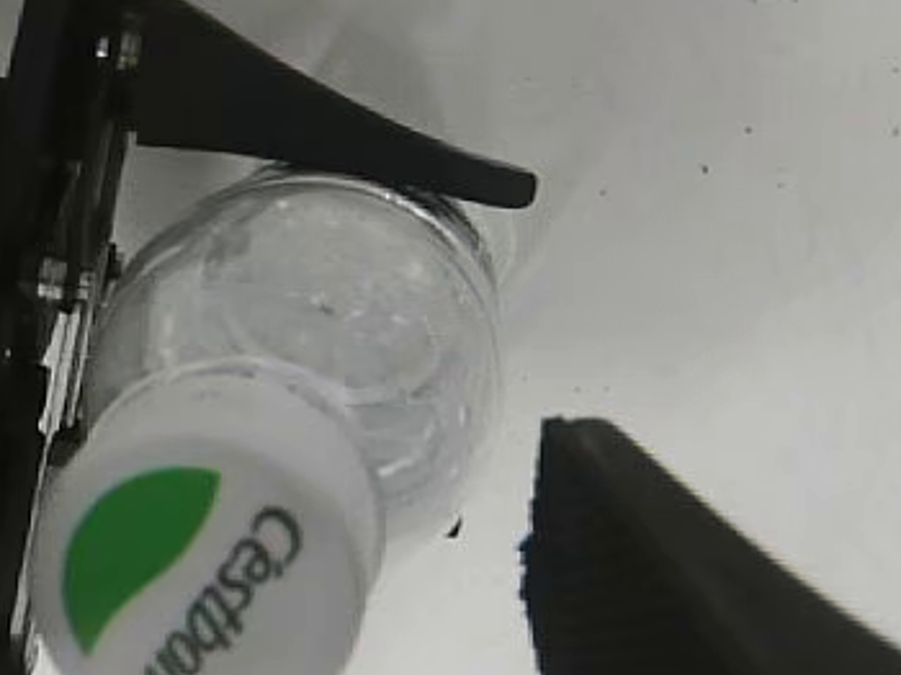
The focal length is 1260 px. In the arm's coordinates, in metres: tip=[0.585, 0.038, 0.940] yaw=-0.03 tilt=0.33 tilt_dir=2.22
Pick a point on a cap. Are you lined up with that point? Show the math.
Cap: pixel (202, 565)
Where the gripper would land: (256, 522)
Gap right in the picture ≈ -0.004 m
Gap up in the picture ≈ -0.001 m
Picture right, in the arm's axes = (cos(yaw), sin(yaw)) = (cos(-0.03), sin(-0.03)) = (1.000, -0.030)
Picture up, in the arm's axes = (-sin(yaw), cos(yaw)) = (0.030, 1.000)
Move = gap right × picture right + gap up × picture up = -0.004 × (1.000, -0.030) + (-0.001) × (0.030, 1.000) = (-0.004, -0.001) m
New position = tip + move = (0.585, 0.038) + (-0.004, -0.001) = (0.581, 0.037) m
Distance to move = √((-0.004)² + (-0.001)²) = 0.004 m
Lined up (within 0.02 m)? 0.004 < 0.02, so yes
